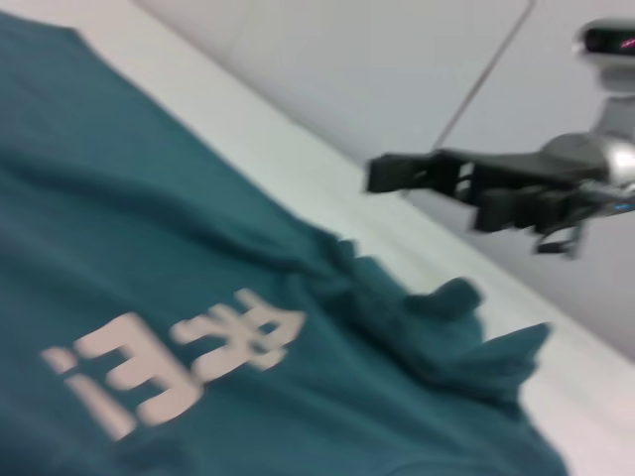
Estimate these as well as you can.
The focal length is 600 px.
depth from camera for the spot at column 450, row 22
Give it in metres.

0.844

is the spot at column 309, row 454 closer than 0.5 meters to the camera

Yes.

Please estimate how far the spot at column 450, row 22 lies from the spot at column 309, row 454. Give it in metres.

0.724

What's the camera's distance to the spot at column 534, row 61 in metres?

0.803

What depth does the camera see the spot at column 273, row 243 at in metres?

0.424

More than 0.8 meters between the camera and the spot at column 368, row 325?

No.

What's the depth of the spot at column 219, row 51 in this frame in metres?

1.011

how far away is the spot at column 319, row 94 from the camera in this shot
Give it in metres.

0.942

